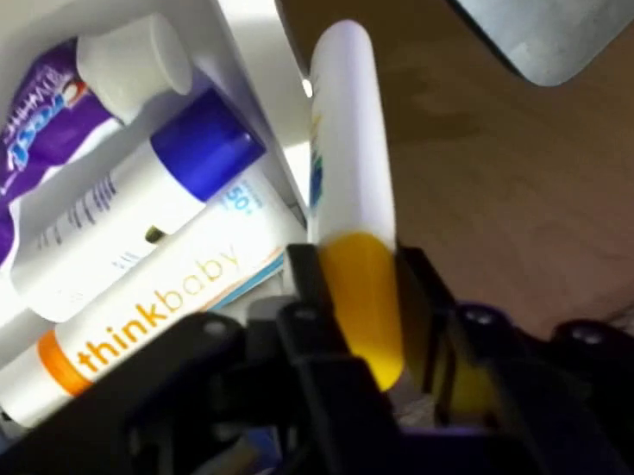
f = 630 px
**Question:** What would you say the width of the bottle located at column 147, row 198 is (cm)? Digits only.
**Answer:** 3.5

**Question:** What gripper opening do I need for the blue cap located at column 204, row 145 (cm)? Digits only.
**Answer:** 3.4

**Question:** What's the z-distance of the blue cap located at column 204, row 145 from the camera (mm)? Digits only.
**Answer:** 251

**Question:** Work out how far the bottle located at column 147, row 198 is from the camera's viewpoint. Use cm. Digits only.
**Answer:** 25.4

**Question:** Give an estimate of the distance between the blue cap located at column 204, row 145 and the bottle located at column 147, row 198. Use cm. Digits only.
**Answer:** 3.1

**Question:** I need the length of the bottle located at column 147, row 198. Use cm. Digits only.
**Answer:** 11.8

